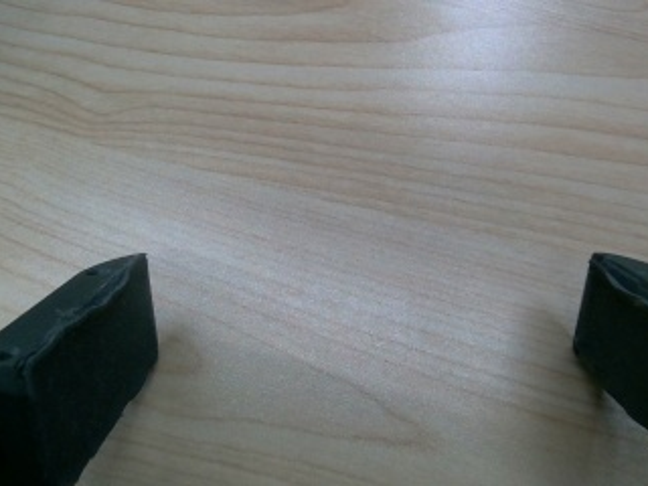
far object the spot at 365,35 vs the spot at 237,343 ... the spot at 365,35
the spot at 90,229–the spot at 422,138 distance ... 3.6 in
distance camera to the spot at 422,138 ... 4.9 in
the spot at 355,112 / the spot at 237,343 distance ... 2.9 in
distance the spot at 456,335 to the spot at 365,35 ... 4.0 in
